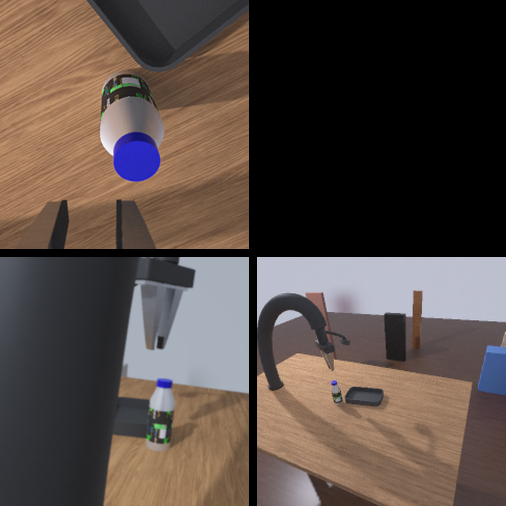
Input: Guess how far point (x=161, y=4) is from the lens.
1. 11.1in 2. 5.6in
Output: 1. 11.1in
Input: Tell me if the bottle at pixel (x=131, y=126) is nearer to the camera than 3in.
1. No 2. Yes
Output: 1. No
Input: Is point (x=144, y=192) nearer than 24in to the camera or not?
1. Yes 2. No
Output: 1. Yes
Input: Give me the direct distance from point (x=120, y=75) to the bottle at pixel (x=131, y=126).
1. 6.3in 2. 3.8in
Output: 2. 3.8in
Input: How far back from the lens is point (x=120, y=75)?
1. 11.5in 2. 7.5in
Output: 1. 11.5in
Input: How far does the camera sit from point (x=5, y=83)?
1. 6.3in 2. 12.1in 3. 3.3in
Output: 2. 12.1in
